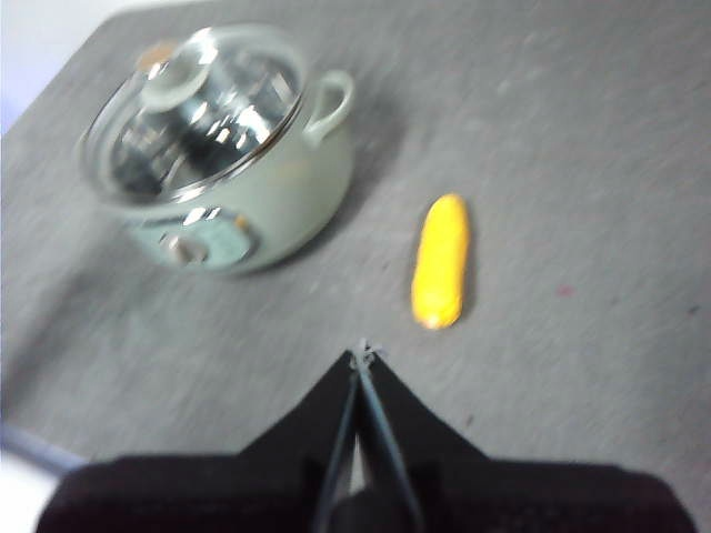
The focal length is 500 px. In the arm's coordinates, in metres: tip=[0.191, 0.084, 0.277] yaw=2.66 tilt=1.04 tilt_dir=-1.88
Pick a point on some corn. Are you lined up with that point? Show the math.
Corn: pixel (440, 261)
Spot straight below the gripper: (473, 531)
Error right in the image ≈ 0.002 m
Error up in the image ≈ 0.194 m
Image right, in the arm's axes = (cos(yaw), sin(yaw)) = (cos(2.66), sin(2.66)) = (-0.886, 0.463)
Image up, in the arm's axes = (-sin(yaw), cos(yaw)) = (-0.463, -0.886)
Move = error right · image right + error up · image up = 0.002 · (-0.886, 0.463) + 0.194 · (-0.463, -0.886) = (-0.092, -0.171) m
Goal = tip + move = (0.191, 0.084) + (-0.092, -0.171) = (0.099, -0.087) m
Length of the move = √((-0.092)² + (-0.171)²) = 0.194 m
Lined up (within 0.02 m)? 0.194 ≥ 0.02, so no
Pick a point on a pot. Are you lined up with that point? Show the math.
Pot: pixel (239, 177)
Spot straight below the gripper: (473, 531)
Error right in the image ≈ -0.143 m
Error up in the image ≈ 0.242 m
Image right, in the arm's axes = (cos(yaw), sin(yaw)) = (cos(2.66), sin(2.66)) = (-0.886, 0.463)
Image up, in the arm's axes = (-sin(yaw), cos(yaw)) = (-0.463, -0.886)
Move = error right · image right + error up · image up = -0.143 · (-0.886, 0.463) + 0.242 · (-0.463, -0.886) = (0.015, -0.281) m
Goal = tip + move = (0.191, 0.084) + (0.015, -0.281) = (0.206, -0.197) m
Length of the move = √(0.015² + (-0.281)²) = 0.281 m
Lined up (within 0.02 m)? 0.281 ≥ 0.02, so no
